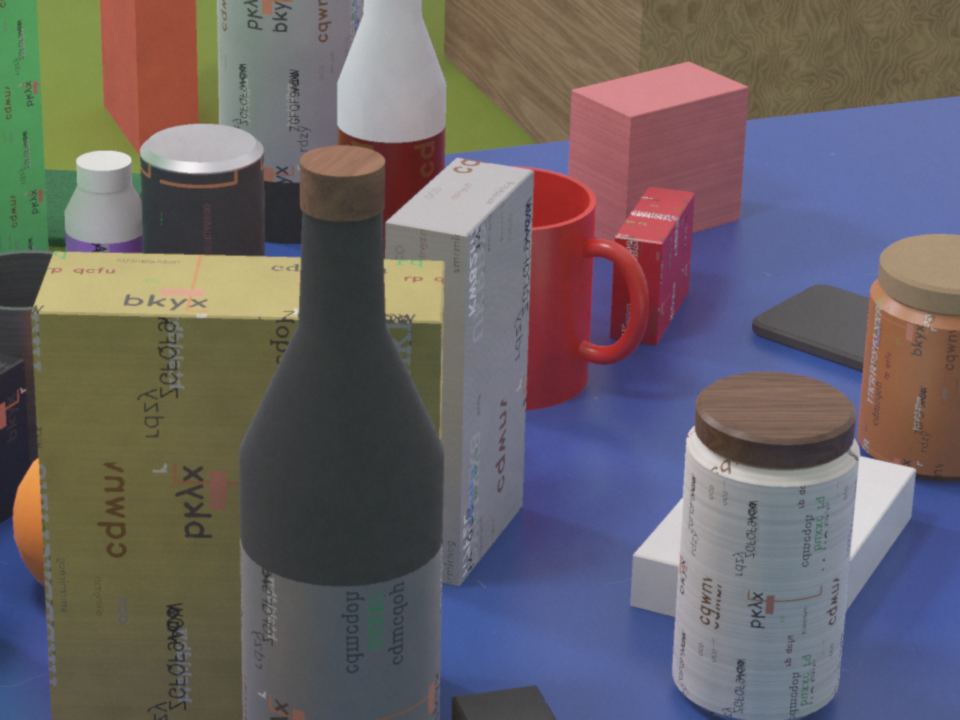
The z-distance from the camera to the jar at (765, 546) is 116 cm.
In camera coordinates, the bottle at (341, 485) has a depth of 99 cm.
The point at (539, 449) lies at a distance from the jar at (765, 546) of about 29 cm.
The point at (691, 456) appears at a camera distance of 117 cm.
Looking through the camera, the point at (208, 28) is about 403 cm away.
